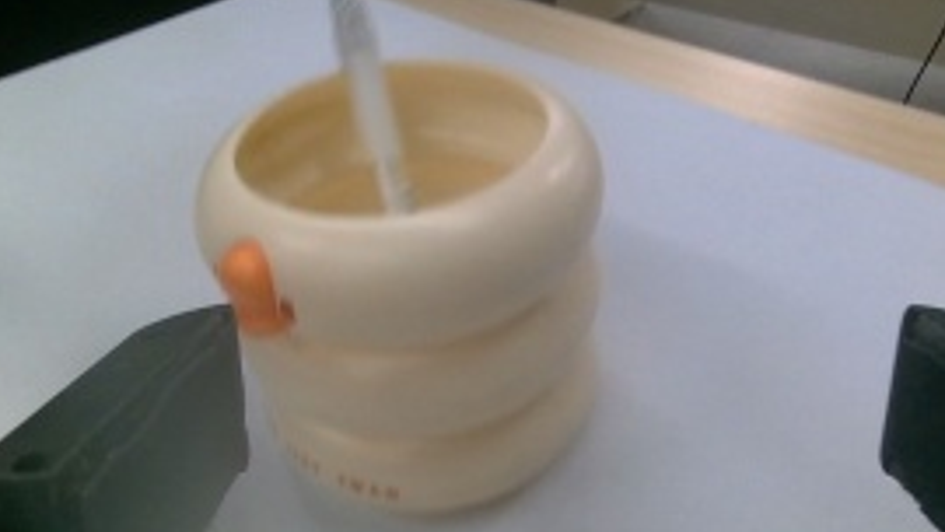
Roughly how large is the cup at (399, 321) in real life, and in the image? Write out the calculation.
True size ≈ 12.4 cm
Edge pixels: (399, 64), (399, 509)
Size in the image = 509 − 64 = 445 px
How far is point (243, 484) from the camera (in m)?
0.230
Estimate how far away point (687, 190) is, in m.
0.329
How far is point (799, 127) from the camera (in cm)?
40.4
